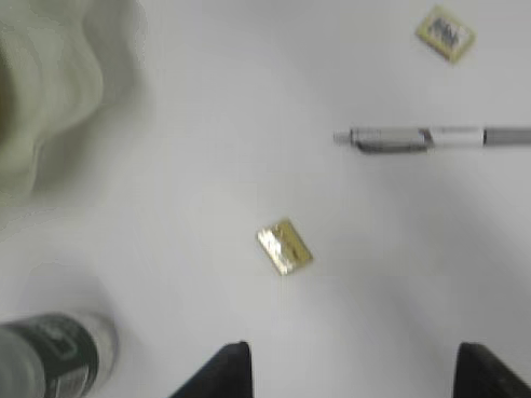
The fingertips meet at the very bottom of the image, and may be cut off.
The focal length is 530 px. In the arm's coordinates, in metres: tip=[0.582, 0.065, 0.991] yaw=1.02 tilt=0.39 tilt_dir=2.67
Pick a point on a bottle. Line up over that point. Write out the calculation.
Bottle: at (53, 358)
Going straight down, the gripper lands at: (357, 301)
Error right in the picture ~ -0.154 m
Error up in the picture ~ -0.023 m
Picture right, in the arm's axes = (cos(yaw), sin(yaw)) = (cos(1.02), sin(1.02)) = (0.523, 0.852)
Picture up, in the arm's axes = (-sin(yaw), cos(yaw)) = (-0.852, 0.523)
Move = error right * picture right + error up * picture up = -0.154 * (0.523, 0.852) + (-0.023) * (-0.852, 0.523) = (-0.061, -0.143) m
Target = tip + move = (0.582, 0.065) + (-0.061, -0.143) = (0.521, -0.078) m
Length of the move = sqrt((-0.061)**2 + (-0.143)**2) = 0.155 m
Lined up to begin with (within 0.02 m)? 0.155 >= 0.02, so no
